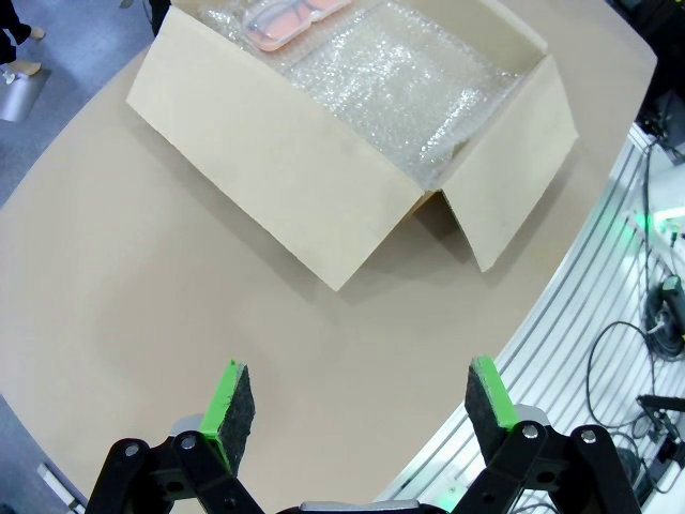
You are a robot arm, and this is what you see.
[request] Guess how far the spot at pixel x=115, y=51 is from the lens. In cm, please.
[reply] Approximately 130.6 cm.
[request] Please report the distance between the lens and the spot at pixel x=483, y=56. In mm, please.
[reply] It's 435 mm away.
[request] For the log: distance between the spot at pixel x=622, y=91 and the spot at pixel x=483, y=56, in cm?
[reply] Approximately 29.9 cm.
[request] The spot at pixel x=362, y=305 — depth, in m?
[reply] Roughly 0.404 m from the viewpoint.
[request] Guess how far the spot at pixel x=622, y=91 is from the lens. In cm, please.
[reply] 49.1 cm, roughly.
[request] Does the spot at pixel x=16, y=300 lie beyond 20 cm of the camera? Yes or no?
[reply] Yes
